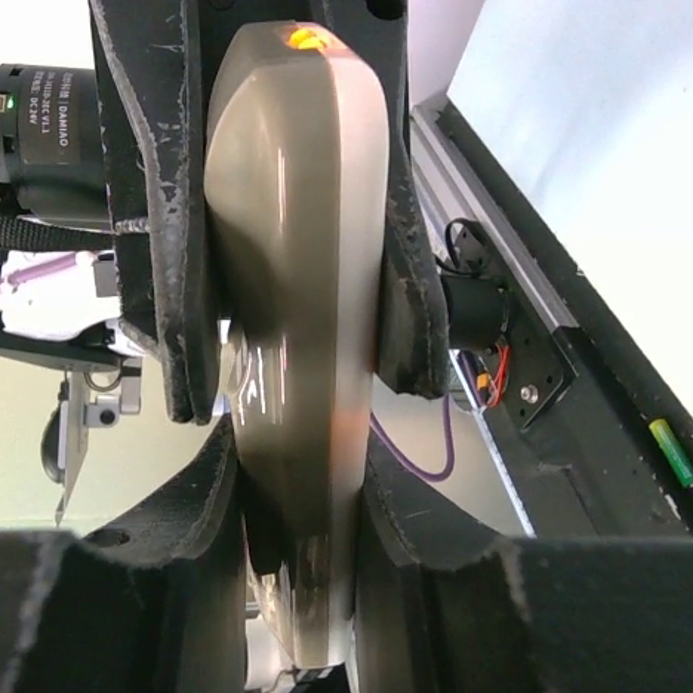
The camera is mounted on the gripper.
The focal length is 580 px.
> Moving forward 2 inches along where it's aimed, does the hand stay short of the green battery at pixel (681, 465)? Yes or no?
Yes
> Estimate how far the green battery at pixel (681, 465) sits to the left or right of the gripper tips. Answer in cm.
22.4 centimeters to the right, more or less.
